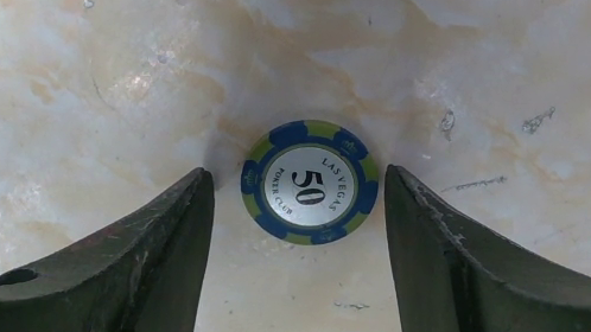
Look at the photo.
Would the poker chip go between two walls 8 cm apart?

yep

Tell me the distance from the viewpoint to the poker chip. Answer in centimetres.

Estimated at 14.7 cm.

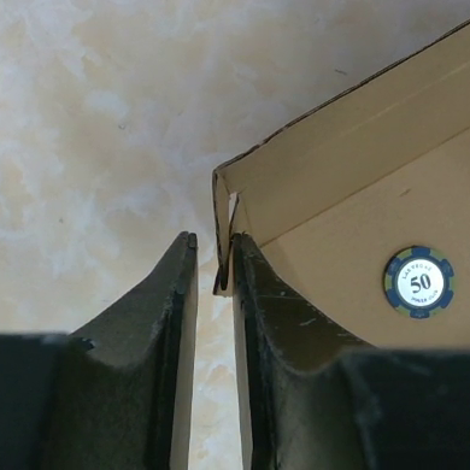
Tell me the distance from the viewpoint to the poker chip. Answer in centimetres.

Estimated at 29.0 cm.

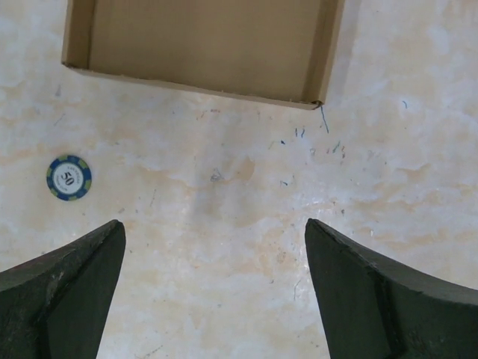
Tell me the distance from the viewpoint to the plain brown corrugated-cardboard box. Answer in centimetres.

Estimated at 26.6 cm.

